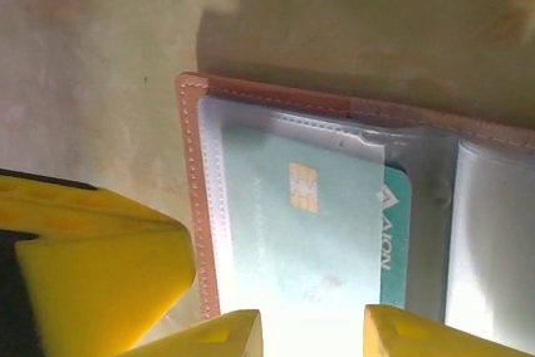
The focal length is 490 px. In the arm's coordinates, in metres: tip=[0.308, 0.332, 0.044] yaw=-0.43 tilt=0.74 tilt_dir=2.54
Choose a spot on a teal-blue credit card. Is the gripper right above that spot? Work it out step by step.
Teal-blue credit card: pixel (396, 197)
Going straight down, the gripper lands at: (365, 289)
Offset right in the image ≈ 0.007 m
Offset up in the image ≈ 0.023 m
Image right, in the arm's axes = (cos(yaw), sin(yaw)) = (cos(-0.43), sin(-0.43)) = (0.909, -0.417)
Image up, in the arm's axes = (-sin(yaw), cos(yaw)) = (0.417, 0.909)
Move = offset right × image right + offset up × image up = 0.007 × (0.909, -0.417) + 0.023 × (0.417, 0.909) = (0.016, 0.018) m
Target = tip + move = (0.308, 0.332) + (0.016, 0.018) = (0.324, 0.350) m
Distance to move = √(0.016² + 0.018²) = 0.024 m
Lined up (within 0.02 m)? 0.024 ≥ 0.02, so no
